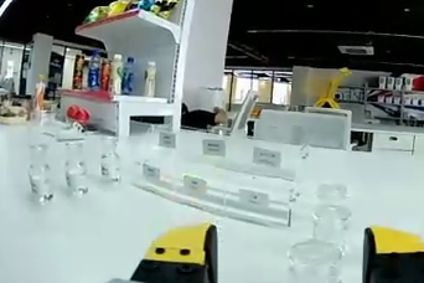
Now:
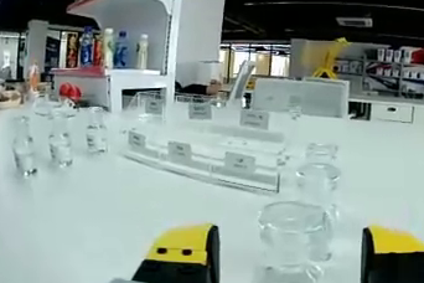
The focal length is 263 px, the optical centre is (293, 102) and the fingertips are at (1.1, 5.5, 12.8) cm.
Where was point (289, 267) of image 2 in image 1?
out of view
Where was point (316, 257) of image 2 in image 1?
out of view
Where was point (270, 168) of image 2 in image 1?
[283, 203]
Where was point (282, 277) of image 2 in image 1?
out of view
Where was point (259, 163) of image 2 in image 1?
[272, 198]
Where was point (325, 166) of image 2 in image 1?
[337, 209]
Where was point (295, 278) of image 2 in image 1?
out of view
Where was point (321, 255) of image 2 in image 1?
out of view
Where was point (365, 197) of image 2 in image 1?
[370, 220]
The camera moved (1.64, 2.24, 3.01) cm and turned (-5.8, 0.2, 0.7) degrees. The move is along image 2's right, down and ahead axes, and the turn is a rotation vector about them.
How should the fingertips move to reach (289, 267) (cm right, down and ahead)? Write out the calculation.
Same point in image 1: out of view, so can't triangulate
Estimated depth ~ 13.3 cm
Right of the camera ~ -0.2 cm
Down from the camera ~ 9.7 cm
Offset = (right, down, depth) - fingertips = (-0.2, 9.7, 13.3) - (1.1, 5.5, 12.8) = (-1.3, 4.2, 0.5) cm
Would the fingertips close on that exact spot? no
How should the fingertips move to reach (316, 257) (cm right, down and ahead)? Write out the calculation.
Same point in image 1: out of view, so can't triangulate
Estimated depth ~ 20.4 cm
Right of the camera ~ 2.1 cm
Down from the camera ~ 13.8 cm
Offset = (right, down, depth) - fingertips = (2.1, 13.8, 20.4) - (1.1, 5.5, 12.8) = (1.0, 8.3, 7.6) cm
Would the fingertips close on that exact spot? no
